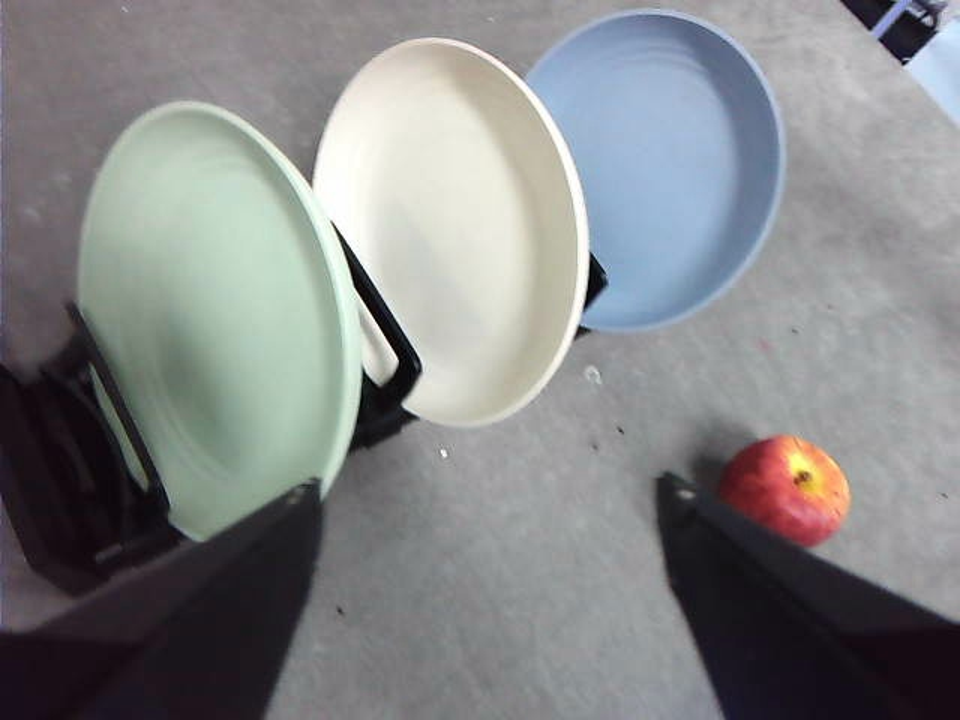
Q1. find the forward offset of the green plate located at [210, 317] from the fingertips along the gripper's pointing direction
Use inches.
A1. 8.8 inches

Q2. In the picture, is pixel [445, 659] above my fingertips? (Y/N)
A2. N

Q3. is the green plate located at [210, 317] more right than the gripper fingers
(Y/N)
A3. N

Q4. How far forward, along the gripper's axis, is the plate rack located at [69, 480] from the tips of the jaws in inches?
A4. 7.6 inches

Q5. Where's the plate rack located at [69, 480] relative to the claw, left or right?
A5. left

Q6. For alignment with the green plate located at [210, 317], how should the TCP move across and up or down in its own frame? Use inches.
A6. 5.6 inches left, then 1.1 inches down

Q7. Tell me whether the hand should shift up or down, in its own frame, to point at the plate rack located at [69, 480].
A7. down

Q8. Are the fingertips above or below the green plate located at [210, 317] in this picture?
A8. below

